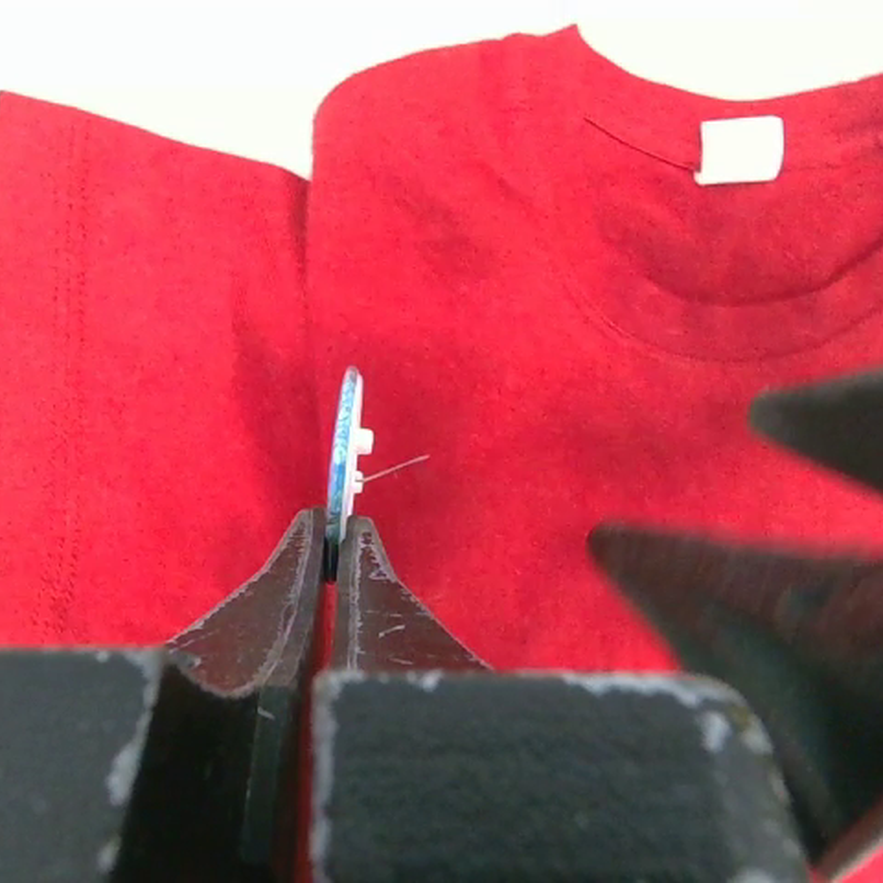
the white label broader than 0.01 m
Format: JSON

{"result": true}

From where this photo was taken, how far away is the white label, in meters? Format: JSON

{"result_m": 0.246}

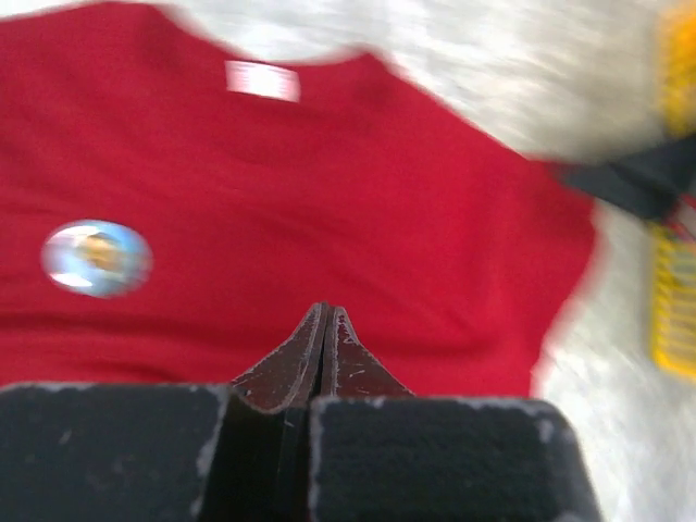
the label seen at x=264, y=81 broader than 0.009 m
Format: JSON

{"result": true}

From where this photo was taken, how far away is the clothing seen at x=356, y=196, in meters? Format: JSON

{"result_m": 0.316}

